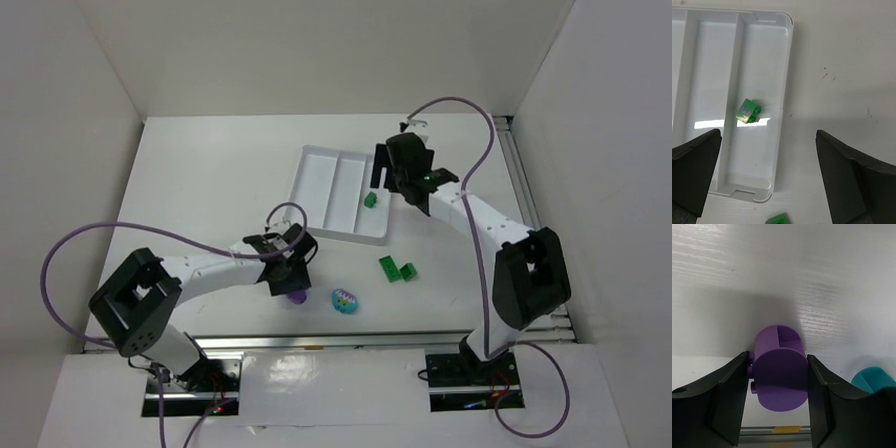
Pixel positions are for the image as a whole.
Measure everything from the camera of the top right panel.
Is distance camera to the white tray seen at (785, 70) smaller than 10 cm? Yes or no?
no
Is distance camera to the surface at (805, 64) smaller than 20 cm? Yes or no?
no
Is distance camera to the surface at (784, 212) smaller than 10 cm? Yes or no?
no
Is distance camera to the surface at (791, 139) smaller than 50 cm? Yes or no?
yes
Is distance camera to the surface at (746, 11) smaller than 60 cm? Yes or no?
yes
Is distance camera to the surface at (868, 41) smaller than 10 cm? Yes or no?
no
